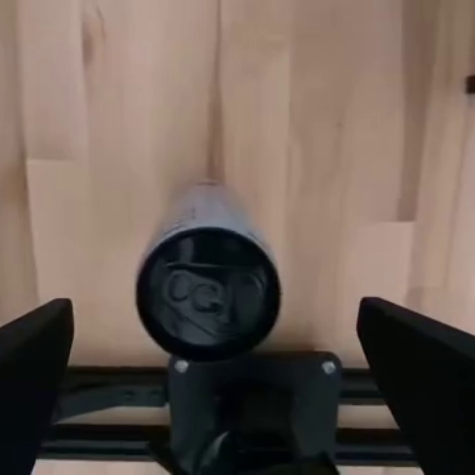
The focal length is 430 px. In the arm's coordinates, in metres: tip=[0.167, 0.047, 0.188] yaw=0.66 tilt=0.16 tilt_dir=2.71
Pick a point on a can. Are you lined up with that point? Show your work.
Can: pixel (207, 279)
Going straight down, the gripper lands at: (221, 263)
Offset right in the picture ≈ -0.006 m
Offset up in the picture ≈ -0.006 m
Picture right, in the arm's axes = (cos(yaw), sin(yaw)) = (cos(0.66), sin(0.66)) = (0.790, 0.613)
Picture up, in the arm's axes = (-sin(yaw), cos(yaw)) = (-0.613, 0.790)
Move = offset right × picture right + offset up × picture up = -0.006 × (0.790, 0.613) + (-0.006) × (-0.613, 0.790) = (-0.001, -0.008) m
Goal = tip + move = (0.167, 0.047) + (-0.001, -0.008) = (0.166, 0.039) m
Distance to move = √((-0.001)² + (-0.008)²) = 0.008 m
Lined up (within 0.02 m)? 0.008 < 0.02, so yes
